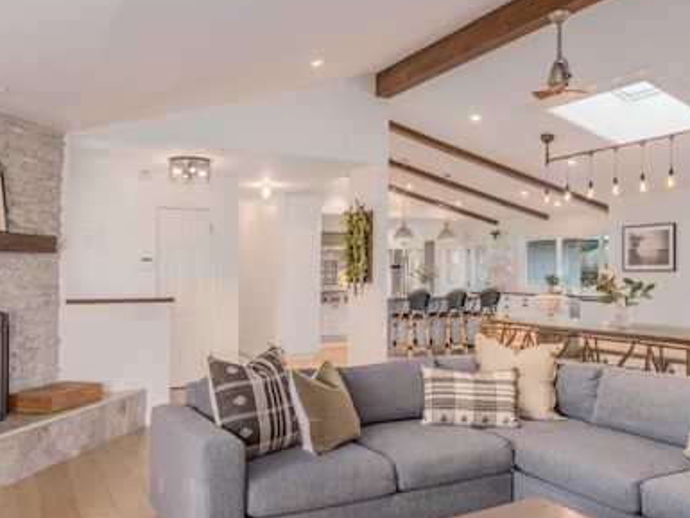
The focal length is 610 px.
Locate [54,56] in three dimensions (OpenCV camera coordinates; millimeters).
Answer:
(-1505, -1042, 3250)

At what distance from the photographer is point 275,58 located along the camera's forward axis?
4.31m

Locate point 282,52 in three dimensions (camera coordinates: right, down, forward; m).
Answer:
(-0.42, -1.37, 4.23)

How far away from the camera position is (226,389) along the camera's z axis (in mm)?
2808

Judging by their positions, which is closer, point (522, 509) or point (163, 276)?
point (522, 509)

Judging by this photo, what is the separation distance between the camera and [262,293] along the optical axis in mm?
9021

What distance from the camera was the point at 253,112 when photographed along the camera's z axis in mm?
5547

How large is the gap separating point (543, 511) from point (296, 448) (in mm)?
1204

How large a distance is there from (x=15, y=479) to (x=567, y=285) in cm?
939

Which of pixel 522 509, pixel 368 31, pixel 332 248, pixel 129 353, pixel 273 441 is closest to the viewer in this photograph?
pixel 522 509

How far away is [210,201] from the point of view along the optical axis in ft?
22.1

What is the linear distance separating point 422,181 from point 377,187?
4.47 meters

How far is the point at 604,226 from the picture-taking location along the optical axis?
33.5ft

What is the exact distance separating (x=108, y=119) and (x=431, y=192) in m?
7.27

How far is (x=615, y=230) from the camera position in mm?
8724

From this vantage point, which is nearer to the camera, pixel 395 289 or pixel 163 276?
pixel 163 276

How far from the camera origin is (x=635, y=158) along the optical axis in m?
7.28

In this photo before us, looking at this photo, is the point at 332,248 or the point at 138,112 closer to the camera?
the point at 138,112

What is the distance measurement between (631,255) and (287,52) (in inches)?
244

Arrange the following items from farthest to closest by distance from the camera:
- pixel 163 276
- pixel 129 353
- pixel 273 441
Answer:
1. pixel 163 276
2. pixel 129 353
3. pixel 273 441

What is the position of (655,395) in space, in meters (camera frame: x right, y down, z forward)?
(1.57, 0.69, 3.08)

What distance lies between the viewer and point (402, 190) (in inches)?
430

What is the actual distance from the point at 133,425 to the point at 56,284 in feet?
4.27
